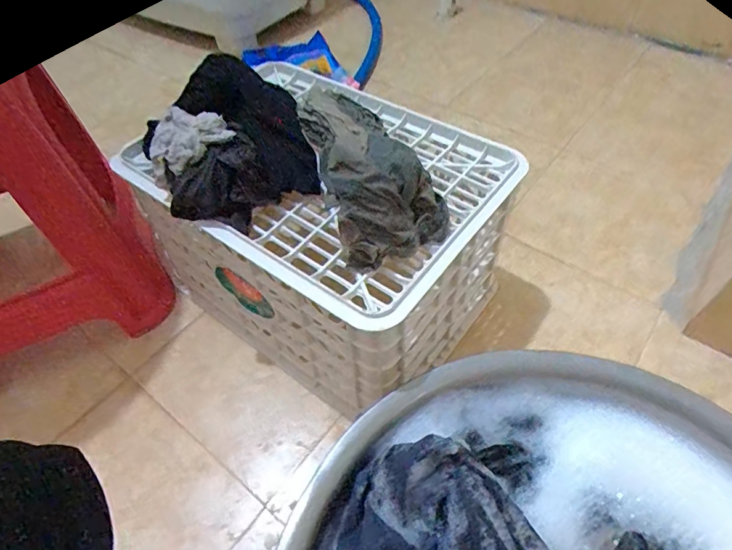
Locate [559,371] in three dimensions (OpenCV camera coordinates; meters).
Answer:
(0.221, 0.110, 0.534)

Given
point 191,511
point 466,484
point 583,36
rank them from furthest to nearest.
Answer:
point 583,36 → point 191,511 → point 466,484

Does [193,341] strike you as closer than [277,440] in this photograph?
No

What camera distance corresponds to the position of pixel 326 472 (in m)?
0.47

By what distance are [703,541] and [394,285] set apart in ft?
1.27

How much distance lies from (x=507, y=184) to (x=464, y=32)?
39.49 inches

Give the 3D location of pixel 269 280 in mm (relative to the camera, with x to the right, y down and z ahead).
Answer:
(-117, 6, 565)

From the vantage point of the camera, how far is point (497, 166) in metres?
0.61

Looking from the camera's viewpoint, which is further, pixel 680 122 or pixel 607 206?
pixel 680 122

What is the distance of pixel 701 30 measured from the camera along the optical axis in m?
1.29

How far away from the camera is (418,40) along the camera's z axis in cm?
131.3

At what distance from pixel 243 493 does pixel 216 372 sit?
0.638 feet

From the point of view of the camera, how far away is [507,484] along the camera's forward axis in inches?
19.44

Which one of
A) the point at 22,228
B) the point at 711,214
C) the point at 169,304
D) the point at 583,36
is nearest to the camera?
the point at 169,304

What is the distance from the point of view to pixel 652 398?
0.52 meters

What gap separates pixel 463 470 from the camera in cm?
42.9

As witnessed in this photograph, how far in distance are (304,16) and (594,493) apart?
129.7 centimetres

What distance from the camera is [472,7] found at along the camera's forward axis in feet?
4.80

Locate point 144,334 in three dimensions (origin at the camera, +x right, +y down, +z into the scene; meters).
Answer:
(-0.377, 0.101, 0.794)

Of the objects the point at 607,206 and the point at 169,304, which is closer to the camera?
the point at 169,304

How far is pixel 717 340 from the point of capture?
70.2cm

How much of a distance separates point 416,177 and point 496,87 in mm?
823

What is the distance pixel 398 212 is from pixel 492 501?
0.924ft
